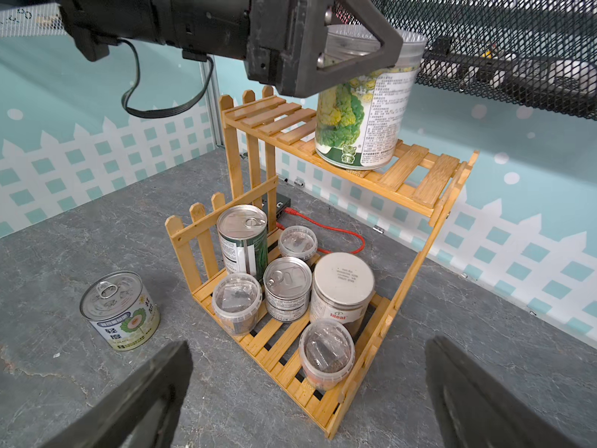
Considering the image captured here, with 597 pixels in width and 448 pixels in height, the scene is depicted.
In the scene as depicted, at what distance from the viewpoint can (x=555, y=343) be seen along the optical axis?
421 millimetres

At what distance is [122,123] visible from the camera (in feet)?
2.19

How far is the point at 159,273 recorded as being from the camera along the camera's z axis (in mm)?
490

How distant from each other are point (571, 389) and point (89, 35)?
68.0cm

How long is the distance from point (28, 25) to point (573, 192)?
35.08 inches

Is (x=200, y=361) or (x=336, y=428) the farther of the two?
(x=200, y=361)

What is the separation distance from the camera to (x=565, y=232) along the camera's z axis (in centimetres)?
41.2

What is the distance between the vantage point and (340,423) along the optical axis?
32.6 cm

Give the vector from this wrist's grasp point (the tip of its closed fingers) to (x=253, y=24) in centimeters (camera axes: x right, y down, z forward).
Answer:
(-3.3, -16.8, 6.3)

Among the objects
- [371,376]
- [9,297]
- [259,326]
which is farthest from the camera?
[9,297]

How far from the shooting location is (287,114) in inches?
13.88

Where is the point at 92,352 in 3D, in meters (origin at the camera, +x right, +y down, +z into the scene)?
(-0.304, 0.177, 0.387)

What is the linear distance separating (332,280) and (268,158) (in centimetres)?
23.0

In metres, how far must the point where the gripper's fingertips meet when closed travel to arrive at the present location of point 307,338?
0.25

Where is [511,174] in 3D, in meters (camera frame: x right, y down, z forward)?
(0.374, -0.080, 0.423)

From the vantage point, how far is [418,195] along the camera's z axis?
218 mm

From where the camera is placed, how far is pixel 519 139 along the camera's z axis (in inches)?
15.52

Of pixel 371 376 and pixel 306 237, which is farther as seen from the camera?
pixel 306 237

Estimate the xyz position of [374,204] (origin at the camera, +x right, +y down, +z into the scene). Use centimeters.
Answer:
(19.4, -4.8, 62.9)

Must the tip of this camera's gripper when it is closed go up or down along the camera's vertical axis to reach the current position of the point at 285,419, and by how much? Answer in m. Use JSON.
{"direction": "down", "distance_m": 0.191}

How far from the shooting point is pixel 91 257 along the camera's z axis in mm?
514

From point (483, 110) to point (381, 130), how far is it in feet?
1.05

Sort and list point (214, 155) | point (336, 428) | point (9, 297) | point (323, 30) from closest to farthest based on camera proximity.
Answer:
point (323, 30) → point (336, 428) → point (9, 297) → point (214, 155)

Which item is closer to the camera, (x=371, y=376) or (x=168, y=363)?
(x=168, y=363)

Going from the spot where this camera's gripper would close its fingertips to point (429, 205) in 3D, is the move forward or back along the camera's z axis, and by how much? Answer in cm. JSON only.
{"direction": "forward", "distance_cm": 11.3}

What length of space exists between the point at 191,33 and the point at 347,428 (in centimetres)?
42.7

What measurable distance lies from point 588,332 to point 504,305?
15.6 cm
